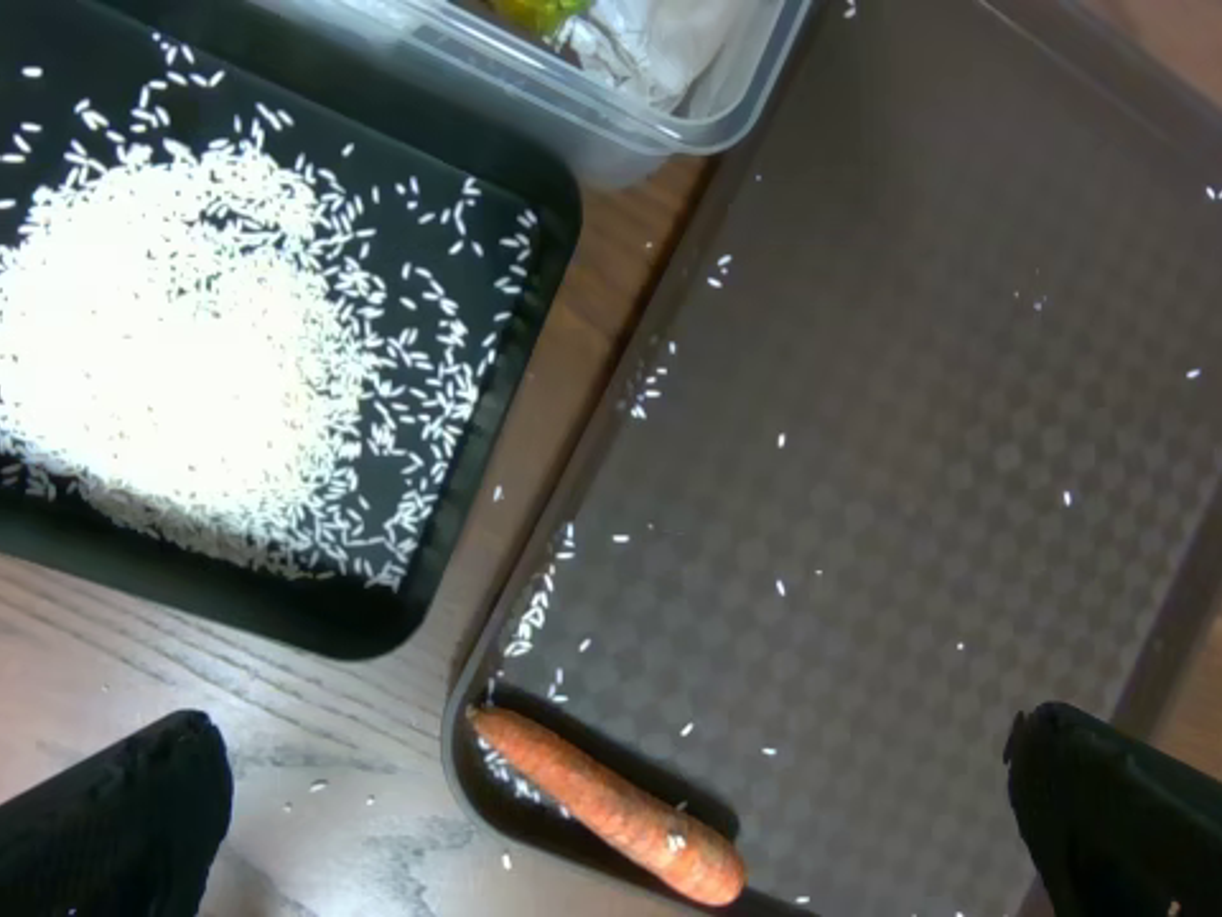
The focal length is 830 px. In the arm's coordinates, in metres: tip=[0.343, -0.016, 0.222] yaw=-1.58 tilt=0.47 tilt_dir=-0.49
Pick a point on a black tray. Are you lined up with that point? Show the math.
Black tray: at (467, 179)
Spot straight below the gripper: (471, 520)
Gap right in the image ≈ -0.002 m
Gap up in the image ≈ 0.130 m
Image right, in the arm's axes = (cos(yaw), sin(yaw)) = (cos(-1.58), sin(-1.58)) = (-0.009, -1.000)
Image up, in the arm's axes = (-sin(yaw), cos(yaw)) = (1.000, -0.009)
Move = gap right · image right + gap up · image up = -0.002 · (-0.009, -1.000) + 0.130 · (1.000, -0.009) = (0.130, 0.001) m
Target = tip + move = (0.343, -0.016) + (0.130, 0.001) = (0.473, -0.015) m
Distance to move = √(0.130² + 0.001²) = 0.130 m
Lined up (within 0.02 m)? 0.130 ≥ 0.02, so no
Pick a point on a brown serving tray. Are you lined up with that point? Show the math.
Brown serving tray: at (989, 383)
Spot straight below the gripper: (471, 520)
Gap right in the image ≈ 0.223 m
Gap up in the image ≈ 0.057 m
Image right, in the arm's axes = (cos(yaw), sin(yaw)) = (cos(-1.58), sin(-1.58)) = (-0.009, -1.000)
Image up, in the arm's axes = (-sin(yaw), cos(yaw)) = (1.000, -0.009)
Move = gap right · image right + gap up · image up = 0.223 · (-0.009, -1.000) + 0.057 · (1.000, -0.009) = (0.055, -0.224) m
Target = tip + move = (0.343, -0.016) + (0.055, -0.224) = (0.398, -0.240) m
Distance to move = √(0.055² + (-0.224)²) = 0.231 m
Lined up (within 0.02 m)? 0.231 ≥ 0.02, so no
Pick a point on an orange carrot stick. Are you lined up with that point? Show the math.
Orange carrot stick: at (602, 803)
Spot straight below the gripper: (471, 520)
Gap right in the image ≈ 0.049 m
Gap up in the image ≈ -0.110 m
Image right, in the arm's axes = (cos(yaw), sin(yaw)) = (cos(-1.58), sin(-1.58)) = (-0.009, -1.000)
Image up, in the arm's axes = (-sin(yaw), cos(yaw)) = (1.000, -0.009)
Move = gap right · image right + gap up · image up = 0.049 · (-0.009, -1.000) + (-0.110) · (1.000, -0.009) = (-0.110, -0.048) m
Target = tip + move = (0.343, -0.016) + (-0.110, -0.048) = (0.233, -0.064) m
Distance to move = √((-0.110)² + (-0.048)²) = 0.120 m
Lined up (within 0.02 m)? 0.120 ≥ 0.02, so no
